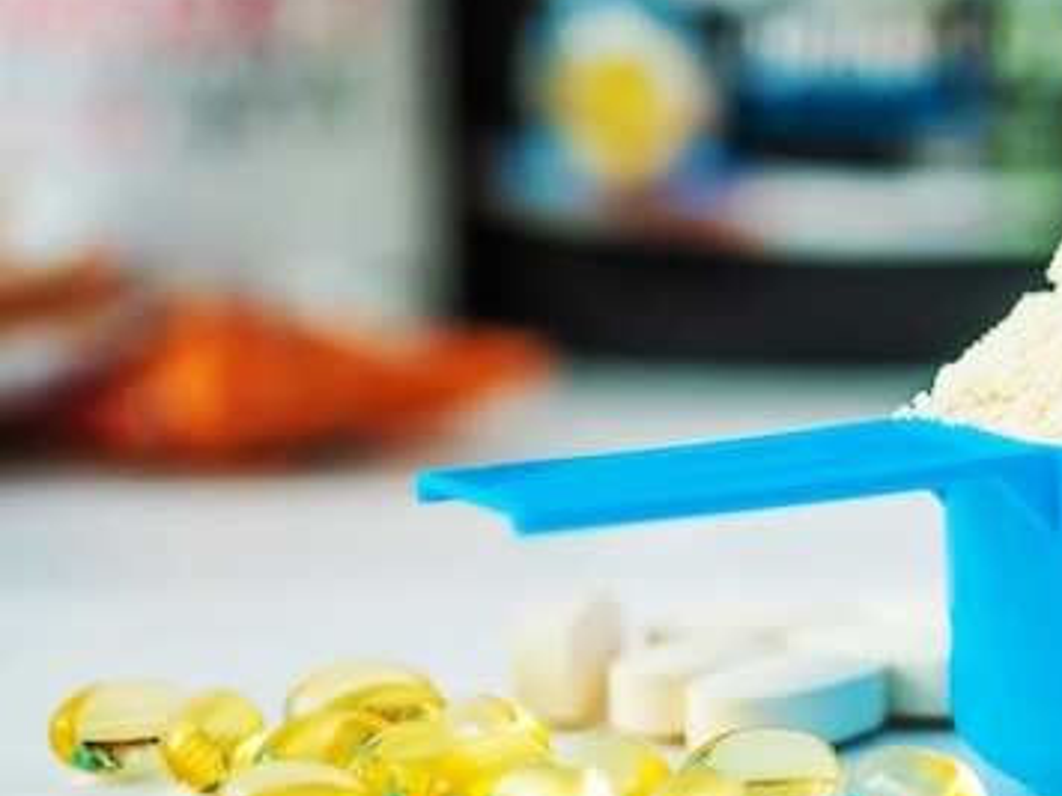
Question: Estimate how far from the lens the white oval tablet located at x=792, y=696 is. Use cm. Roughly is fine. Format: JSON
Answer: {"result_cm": 47}

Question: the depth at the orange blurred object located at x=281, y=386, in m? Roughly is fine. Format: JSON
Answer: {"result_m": 0.67}

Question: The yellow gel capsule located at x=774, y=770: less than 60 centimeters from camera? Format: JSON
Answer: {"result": true}

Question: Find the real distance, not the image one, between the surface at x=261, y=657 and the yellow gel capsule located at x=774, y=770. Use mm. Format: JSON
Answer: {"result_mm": 108}

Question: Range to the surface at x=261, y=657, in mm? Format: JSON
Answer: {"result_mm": 528}

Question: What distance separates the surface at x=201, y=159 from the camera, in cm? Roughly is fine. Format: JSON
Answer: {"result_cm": 71}

